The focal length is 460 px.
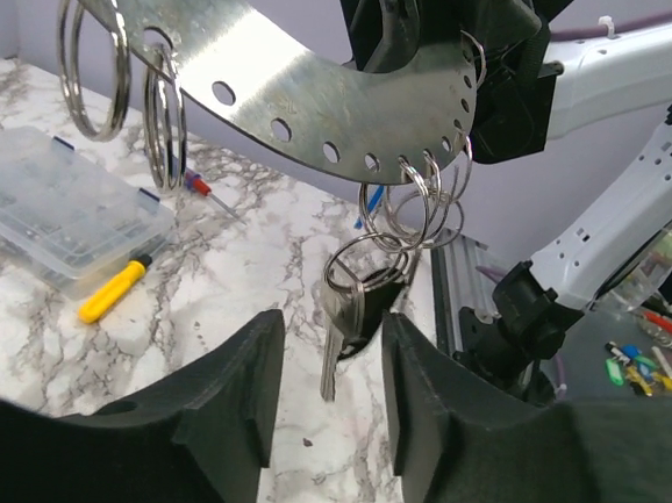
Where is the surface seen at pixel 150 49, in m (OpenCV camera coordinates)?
(-0.027, -0.029, 0.067)

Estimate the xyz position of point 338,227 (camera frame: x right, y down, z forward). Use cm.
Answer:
(0.5, -3.7, 69.8)

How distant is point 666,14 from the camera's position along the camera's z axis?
322 mm

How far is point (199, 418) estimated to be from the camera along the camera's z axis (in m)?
0.069

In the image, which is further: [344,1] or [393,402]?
[344,1]

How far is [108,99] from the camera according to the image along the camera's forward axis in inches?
28.45

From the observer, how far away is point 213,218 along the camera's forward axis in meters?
0.595

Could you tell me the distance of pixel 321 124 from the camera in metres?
0.086

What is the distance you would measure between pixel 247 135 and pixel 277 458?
0.362 metres

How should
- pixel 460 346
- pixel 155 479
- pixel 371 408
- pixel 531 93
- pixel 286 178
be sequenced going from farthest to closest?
pixel 286 178 > pixel 460 346 > pixel 371 408 > pixel 531 93 > pixel 155 479

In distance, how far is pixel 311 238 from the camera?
0.645 metres

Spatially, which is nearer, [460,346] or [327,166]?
[327,166]

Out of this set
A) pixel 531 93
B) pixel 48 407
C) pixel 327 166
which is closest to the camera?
pixel 327 166

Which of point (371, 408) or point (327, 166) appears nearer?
point (327, 166)

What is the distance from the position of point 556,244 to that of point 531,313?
78mm

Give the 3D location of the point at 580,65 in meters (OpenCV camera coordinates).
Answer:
(0.161, -0.122, 0.295)

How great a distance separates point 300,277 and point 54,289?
261mm

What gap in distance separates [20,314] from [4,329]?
19 mm

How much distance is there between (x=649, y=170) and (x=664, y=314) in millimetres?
708

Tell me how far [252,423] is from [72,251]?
0.385 meters

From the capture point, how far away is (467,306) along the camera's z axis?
0.665 m

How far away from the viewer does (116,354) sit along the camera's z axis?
397 millimetres

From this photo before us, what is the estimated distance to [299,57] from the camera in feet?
0.285
